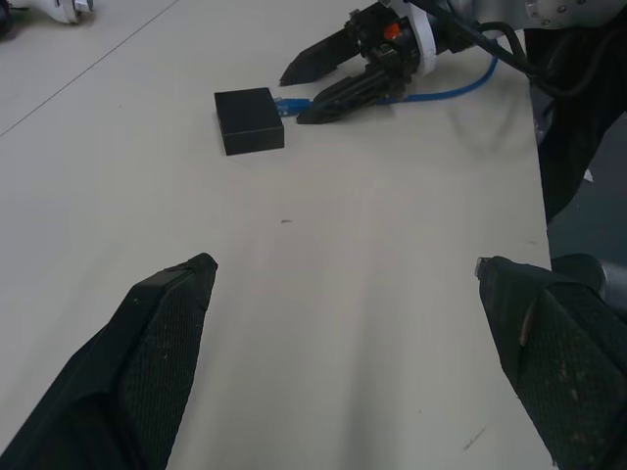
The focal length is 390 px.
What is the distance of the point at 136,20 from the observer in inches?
14.84

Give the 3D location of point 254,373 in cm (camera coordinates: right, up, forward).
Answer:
(-2.7, -6.3, 17.7)

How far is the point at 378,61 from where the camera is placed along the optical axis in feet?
0.928

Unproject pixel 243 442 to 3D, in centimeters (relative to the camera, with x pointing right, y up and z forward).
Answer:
(-2.9, -8.5, 15.8)

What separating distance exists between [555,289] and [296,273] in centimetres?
15.1

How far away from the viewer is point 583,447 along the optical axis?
0.063 metres

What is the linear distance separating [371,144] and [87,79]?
0.240 meters

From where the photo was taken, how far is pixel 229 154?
0.884 feet

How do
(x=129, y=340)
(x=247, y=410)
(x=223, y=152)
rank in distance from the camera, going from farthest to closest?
(x=223, y=152) > (x=247, y=410) > (x=129, y=340)

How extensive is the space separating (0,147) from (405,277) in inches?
11.15

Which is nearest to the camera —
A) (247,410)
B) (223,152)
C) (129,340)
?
(129,340)

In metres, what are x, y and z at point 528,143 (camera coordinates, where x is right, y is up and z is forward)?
(0.163, 0.071, 0.291)

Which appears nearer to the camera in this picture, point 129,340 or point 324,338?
point 129,340

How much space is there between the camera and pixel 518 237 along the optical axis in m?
0.235

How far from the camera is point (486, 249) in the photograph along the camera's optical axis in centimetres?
22.8

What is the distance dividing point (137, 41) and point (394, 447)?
0.387 meters

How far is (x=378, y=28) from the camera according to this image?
288 millimetres

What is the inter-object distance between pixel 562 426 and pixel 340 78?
0.321m

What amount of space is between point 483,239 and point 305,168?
0.403 feet

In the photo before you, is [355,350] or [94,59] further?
[94,59]

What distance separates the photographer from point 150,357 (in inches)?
2.58

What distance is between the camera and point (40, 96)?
0.299 meters

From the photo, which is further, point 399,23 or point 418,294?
point 399,23
